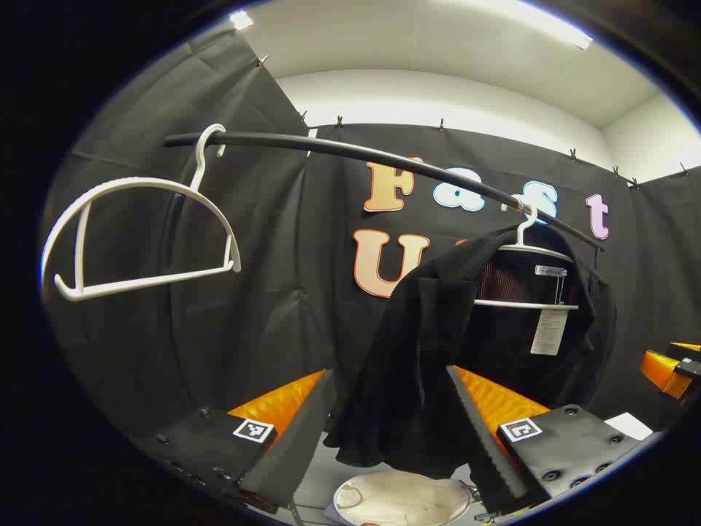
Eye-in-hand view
The dark rail seen at (391, 157) has a depth from the camera of 24.9 cm.
Of the black garment seen at (427, 351) and the spot at (299, 390), the camera is farther from the black garment seen at (427, 351).
distance from the spot at (299, 390) to the dark rail seen at (391, 157) is roughly 27.4 cm
Measured from the camera, the farther of the spot at (529, 164) and the spot at (402, 323) is the spot at (529, 164).
The distance separating the spot at (402, 323) and the black garment seen at (427, 351) is roughly 5.8 cm.
The spot at (542, 293) and the spot at (537, 183) sit about 93.3 cm from each other.
